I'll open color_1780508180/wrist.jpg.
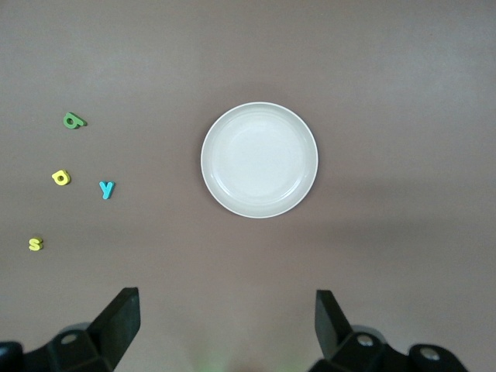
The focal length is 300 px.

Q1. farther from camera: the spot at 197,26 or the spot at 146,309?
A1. The spot at 146,309 is farther.

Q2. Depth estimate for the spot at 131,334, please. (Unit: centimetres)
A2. Depth: 14.0 centimetres.

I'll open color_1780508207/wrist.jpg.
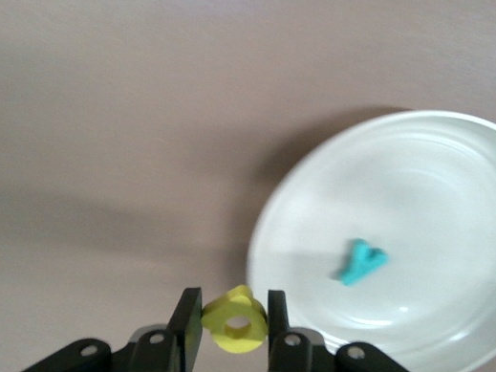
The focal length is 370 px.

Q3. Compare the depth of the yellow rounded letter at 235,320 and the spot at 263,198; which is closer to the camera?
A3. The yellow rounded letter at 235,320 is the nearer one.

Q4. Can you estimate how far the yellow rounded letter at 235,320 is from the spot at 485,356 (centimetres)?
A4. Best guess: 20.5 centimetres.

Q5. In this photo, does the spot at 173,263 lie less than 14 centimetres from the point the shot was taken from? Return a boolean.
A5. false

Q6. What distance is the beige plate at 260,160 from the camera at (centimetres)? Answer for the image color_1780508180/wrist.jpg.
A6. 52.8 centimetres from the camera.

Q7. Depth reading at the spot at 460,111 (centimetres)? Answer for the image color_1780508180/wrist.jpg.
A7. Close to 51.0 centimetres.

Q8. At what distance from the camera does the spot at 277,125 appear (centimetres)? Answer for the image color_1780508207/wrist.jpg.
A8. I'd say 22.1 centimetres.

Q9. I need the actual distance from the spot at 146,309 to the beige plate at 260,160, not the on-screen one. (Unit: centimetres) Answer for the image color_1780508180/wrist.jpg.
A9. Roughly 38.2 centimetres in a straight line.

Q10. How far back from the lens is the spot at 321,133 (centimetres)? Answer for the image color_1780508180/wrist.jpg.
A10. 52.0 centimetres, roughly.

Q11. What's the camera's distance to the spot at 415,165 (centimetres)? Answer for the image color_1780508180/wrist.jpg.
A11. Close to 53.2 centimetres.

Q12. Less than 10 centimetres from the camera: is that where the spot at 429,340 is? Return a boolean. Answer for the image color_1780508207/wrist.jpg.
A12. false

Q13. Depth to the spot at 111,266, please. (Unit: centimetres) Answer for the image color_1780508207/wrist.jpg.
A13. I'd say 24.9 centimetres.

